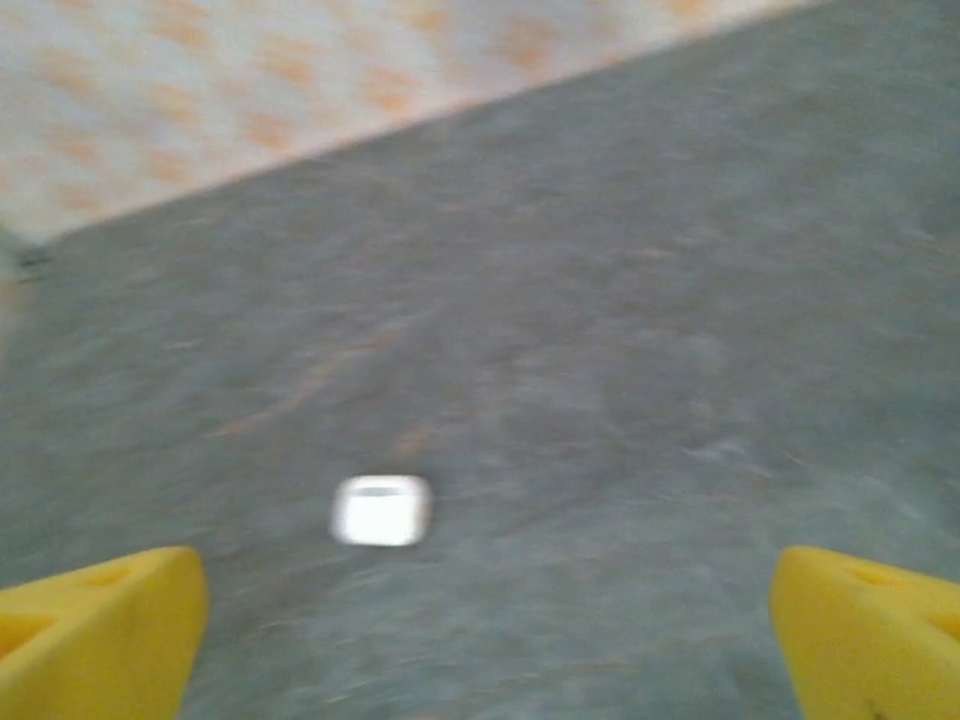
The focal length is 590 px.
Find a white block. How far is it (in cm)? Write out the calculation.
Position in the image: (381, 510)
Opposite edges: (381, 476), (381, 545)
Size in the image = 545 - 476 = 69 px
Actual size: about 4.3 cm
Distance from the camera = focal length * actual size / size in the image = 590 * 4.3 / 69 = 36.8 cm
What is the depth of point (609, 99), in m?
0.51
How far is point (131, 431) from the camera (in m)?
0.52
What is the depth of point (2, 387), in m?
0.63
